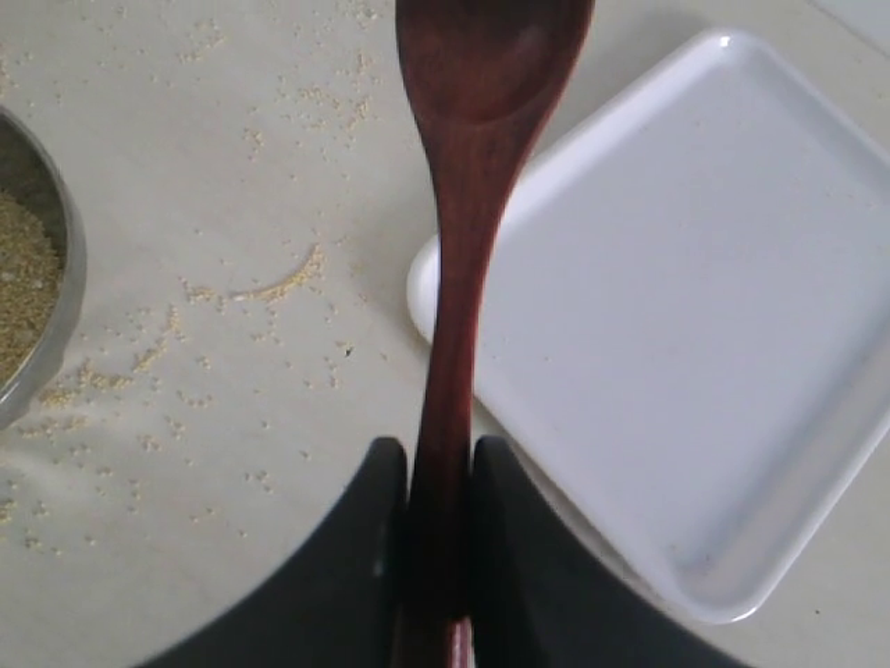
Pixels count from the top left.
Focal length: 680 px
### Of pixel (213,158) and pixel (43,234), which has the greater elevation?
The one that's higher is pixel (43,234).

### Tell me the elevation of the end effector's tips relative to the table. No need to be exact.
To bring its tips level with the table, the hand must descend 0.15 meters.

